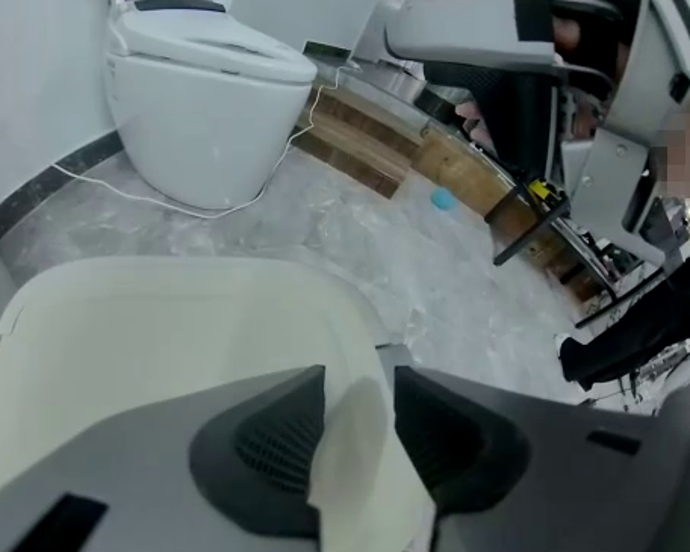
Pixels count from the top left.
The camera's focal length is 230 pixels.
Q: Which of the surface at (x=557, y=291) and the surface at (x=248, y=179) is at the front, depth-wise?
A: Of the surface at (x=557, y=291) and the surface at (x=248, y=179), the one in front from the camera's view is the surface at (x=248, y=179).
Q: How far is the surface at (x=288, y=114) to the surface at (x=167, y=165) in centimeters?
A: Measured in 3D, the distance from the surface at (x=288, y=114) to the surface at (x=167, y=165) is 35.5cm.
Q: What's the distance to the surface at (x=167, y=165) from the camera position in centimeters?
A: From the viewpoint of this photo, the surface at (x=167, y=165) is 48.2cm away.
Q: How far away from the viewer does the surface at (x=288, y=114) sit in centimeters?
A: The z-distance from the camera to the surface at (x=288, y=114) is 43.9cm.
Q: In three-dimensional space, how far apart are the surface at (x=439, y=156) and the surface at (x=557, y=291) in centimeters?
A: Taking depth into account, the surface at (x=439, y=156) and the surface at (x=557, y=291) are 130.0cm apart.
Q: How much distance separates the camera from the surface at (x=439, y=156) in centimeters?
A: In this image, the depth of the surface at (x=439, y=156) is roughly 123.9cm.
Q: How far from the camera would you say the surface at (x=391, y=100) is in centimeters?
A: In this image, the depth of the surface at (x=391, y=100) is roughly 119.8cm.
